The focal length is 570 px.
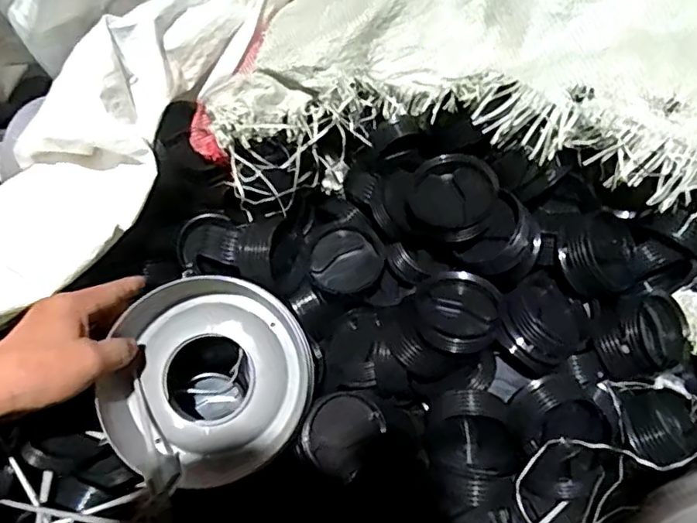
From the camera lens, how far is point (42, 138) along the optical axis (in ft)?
1.614

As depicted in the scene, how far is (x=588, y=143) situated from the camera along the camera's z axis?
1.454 feet

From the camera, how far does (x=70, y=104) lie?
1.583 feet

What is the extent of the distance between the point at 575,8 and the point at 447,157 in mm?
163

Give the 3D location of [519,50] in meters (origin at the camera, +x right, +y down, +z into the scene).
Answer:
(0.145, -0.179, 0.485)

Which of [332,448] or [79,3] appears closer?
[332,448]

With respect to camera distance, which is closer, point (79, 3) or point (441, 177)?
point (441, 177)

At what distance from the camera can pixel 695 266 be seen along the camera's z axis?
0.483 meters

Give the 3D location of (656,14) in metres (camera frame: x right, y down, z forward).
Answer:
(0.240, -0.193, 0.447)

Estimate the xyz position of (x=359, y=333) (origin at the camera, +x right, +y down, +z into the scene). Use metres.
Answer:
(0.010, 0.064, 0.508)

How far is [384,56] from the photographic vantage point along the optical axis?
0.503 meters

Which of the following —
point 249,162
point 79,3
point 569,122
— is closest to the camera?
point 569,122

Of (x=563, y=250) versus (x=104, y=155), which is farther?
(x=104, y=155)

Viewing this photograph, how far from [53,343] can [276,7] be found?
0.375 metres

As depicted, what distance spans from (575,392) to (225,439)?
10.69 inches

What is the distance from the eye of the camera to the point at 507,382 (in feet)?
1.638

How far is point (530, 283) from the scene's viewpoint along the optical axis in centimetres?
48.4

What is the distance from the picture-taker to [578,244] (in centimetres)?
46.7

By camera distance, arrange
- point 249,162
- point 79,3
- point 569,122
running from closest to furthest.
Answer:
1. point 569,122
2. point 249,162
3. point 79,3

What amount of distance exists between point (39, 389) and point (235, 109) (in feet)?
0.811

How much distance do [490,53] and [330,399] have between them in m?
0.326

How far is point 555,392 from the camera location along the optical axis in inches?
17.32

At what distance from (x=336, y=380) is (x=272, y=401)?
0.059 m
